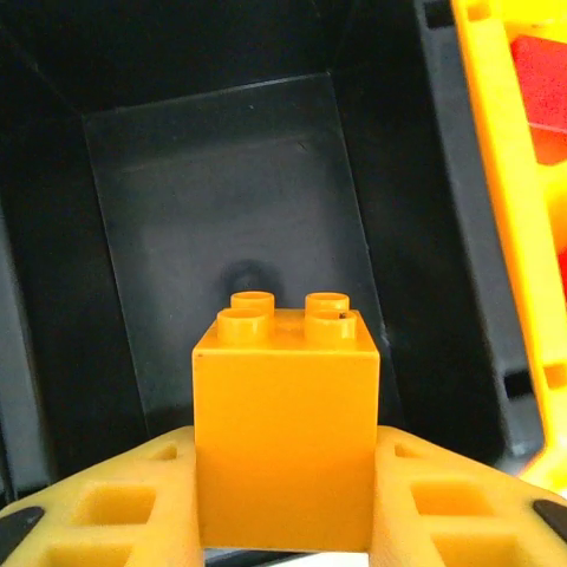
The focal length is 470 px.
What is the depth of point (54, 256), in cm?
12.5
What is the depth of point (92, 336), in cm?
14.1
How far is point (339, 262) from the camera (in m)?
0.180
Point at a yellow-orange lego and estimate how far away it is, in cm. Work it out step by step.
Pixel: (287, 431)
Edge pixels: (193, 418), (375, 423)
Apparent span = √((375 - 193)² + (423 - 418)²) = 182 px
Actual span ≈ 3.0 cm
Depth = focal length · actual span / apparent span = 470 · 3.0 / 182 = 7.7 cm
